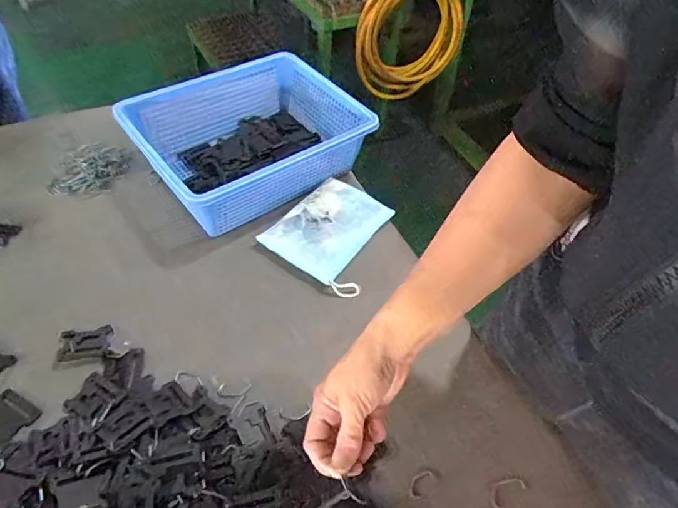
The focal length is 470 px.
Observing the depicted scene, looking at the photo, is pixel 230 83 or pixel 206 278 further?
pixel 230 83

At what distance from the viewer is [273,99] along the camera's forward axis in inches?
31.55

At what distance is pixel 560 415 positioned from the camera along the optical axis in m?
0.404

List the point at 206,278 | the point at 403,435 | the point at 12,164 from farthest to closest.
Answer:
1. the point at 12,164
2. the point at 206,278
3. the point at 403,435

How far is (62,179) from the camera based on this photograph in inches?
27.24

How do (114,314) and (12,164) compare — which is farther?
(12,164)

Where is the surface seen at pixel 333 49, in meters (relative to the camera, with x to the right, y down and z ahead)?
(-0.016, -0.676, 1.541)

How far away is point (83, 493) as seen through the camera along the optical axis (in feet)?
1.362

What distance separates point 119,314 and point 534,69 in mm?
2088

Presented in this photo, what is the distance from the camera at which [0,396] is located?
48.7cm

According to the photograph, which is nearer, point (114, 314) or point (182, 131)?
point (114, 314)

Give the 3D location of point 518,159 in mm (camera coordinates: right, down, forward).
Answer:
(128, -68, 334)

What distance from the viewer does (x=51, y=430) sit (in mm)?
464

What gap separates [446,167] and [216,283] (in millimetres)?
1681

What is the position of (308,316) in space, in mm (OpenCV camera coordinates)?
(-38, 77, 575)

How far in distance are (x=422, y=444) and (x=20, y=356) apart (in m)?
0.444

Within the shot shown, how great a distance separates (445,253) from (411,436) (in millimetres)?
226

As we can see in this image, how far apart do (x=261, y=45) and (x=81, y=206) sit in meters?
1.608

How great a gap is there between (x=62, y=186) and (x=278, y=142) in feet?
1.058

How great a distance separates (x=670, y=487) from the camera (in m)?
0.319

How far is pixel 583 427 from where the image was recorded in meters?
0.378

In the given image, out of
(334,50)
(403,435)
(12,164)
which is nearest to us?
(403,435)

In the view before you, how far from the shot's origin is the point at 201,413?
475 mm
